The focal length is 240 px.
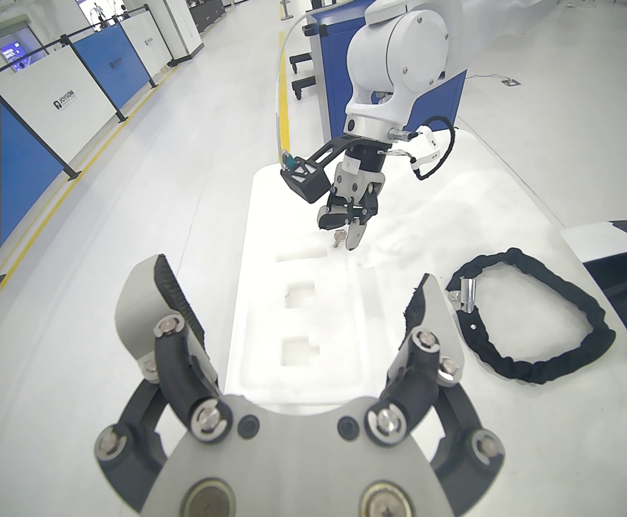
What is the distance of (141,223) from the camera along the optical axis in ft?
5.740

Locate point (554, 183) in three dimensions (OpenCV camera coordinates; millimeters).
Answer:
(1456, -451, 1227)

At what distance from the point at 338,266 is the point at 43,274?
7.966ft

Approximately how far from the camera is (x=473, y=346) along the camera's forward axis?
0.307m

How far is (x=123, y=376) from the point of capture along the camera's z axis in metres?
1.057

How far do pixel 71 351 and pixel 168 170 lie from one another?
1.646m

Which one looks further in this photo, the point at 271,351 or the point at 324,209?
the point at 324,209

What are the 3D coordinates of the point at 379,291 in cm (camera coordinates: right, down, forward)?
(13.4, 4.9, 39.6)

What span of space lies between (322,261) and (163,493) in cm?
38.9

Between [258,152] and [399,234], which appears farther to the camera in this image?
[258,152]

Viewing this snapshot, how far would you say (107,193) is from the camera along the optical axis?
2186 mm

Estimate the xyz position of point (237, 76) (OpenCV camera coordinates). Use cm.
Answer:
(-93.3, -275.1, 333.0)

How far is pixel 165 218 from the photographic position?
1716mm

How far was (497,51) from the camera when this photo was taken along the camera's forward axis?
2301 millimetres

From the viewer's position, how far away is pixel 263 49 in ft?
12.622

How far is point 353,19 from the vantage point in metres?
0.803

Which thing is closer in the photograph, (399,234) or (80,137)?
(399,234)

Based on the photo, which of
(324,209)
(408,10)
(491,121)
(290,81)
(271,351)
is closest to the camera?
(408,10)

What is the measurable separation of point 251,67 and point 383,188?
4.107m

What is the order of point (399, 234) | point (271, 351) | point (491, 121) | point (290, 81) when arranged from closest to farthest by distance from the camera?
1. point (271, 351)
2. point (399, 234)
3. point (491, 121)
4. point (290, 81)

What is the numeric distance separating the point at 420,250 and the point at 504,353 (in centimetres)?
19.8

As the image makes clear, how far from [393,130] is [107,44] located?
17.655 feet

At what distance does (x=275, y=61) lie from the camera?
3310 millimetres
